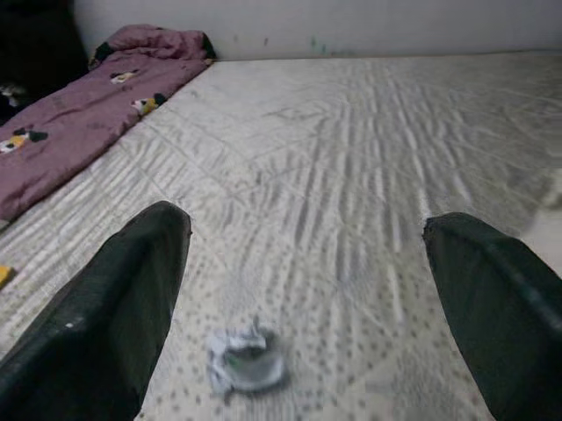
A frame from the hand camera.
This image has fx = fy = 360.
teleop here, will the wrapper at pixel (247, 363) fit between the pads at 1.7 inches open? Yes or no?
No
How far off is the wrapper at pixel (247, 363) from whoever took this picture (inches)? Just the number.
13.8
